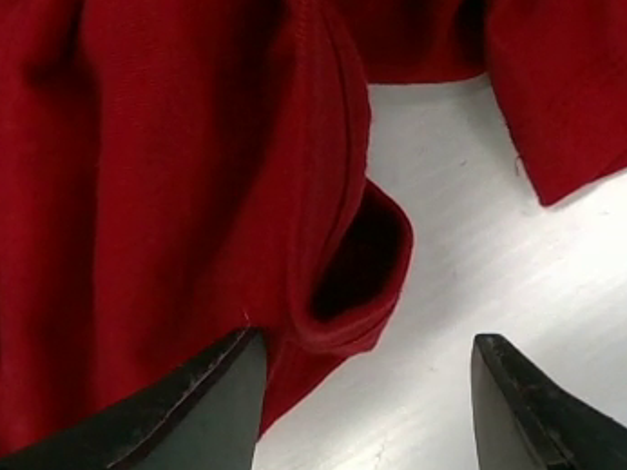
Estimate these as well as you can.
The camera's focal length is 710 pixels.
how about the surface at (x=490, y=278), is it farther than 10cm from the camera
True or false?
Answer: True
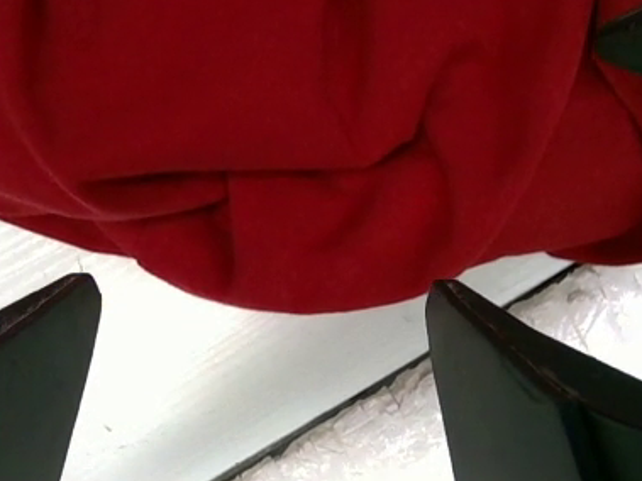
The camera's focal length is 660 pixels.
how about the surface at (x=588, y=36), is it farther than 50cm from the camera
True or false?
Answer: False
